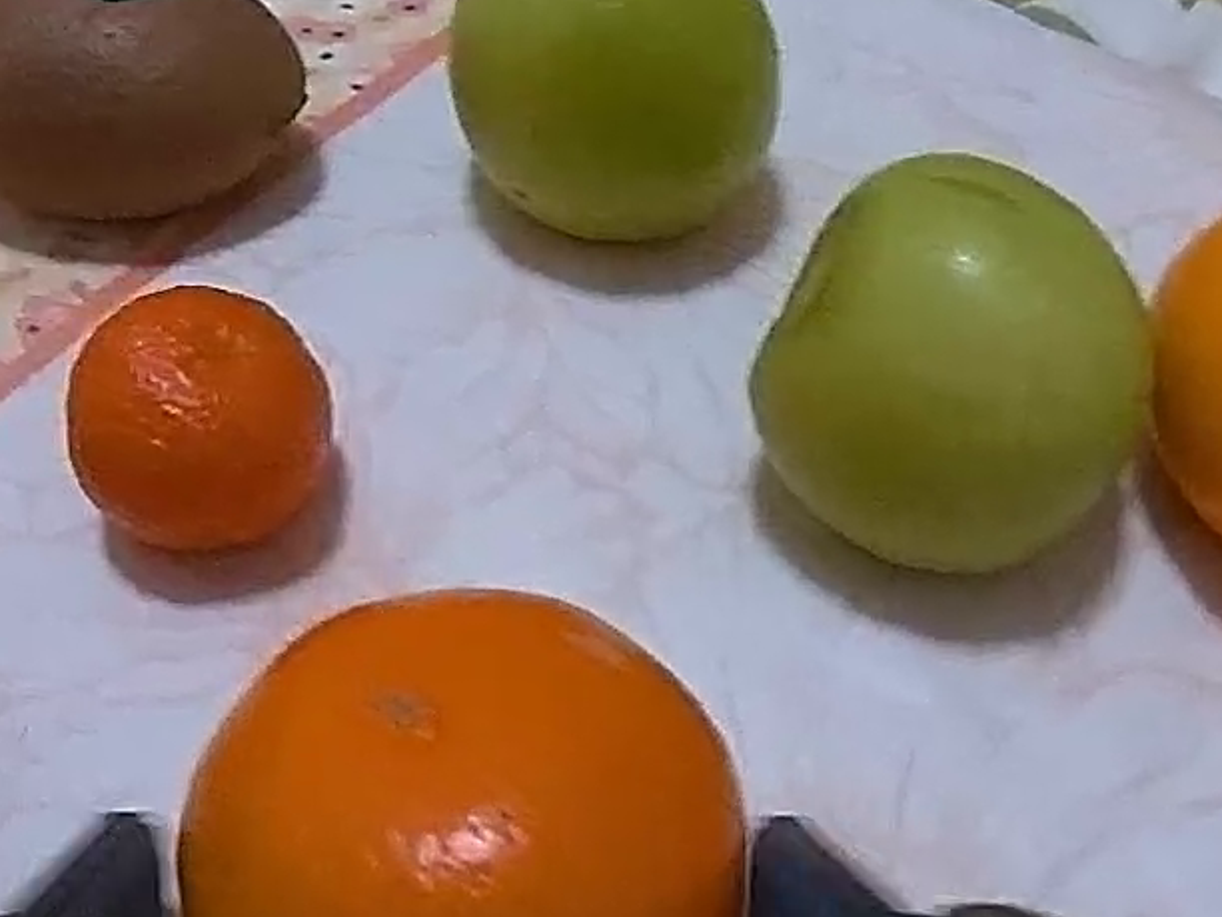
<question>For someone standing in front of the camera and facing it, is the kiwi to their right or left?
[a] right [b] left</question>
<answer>a</answer>
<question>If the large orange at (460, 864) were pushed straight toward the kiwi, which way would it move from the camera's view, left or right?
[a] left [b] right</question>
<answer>a</answer>
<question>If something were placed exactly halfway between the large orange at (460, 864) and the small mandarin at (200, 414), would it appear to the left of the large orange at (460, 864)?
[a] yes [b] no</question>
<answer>a</answer>
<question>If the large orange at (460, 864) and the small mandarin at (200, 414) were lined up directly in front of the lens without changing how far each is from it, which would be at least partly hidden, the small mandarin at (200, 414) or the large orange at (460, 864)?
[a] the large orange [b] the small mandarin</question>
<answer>b</answer>
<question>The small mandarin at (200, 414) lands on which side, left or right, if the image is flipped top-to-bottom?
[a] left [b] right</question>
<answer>a</answer>
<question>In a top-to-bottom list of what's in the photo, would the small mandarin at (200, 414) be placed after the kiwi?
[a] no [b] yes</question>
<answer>b</answer>
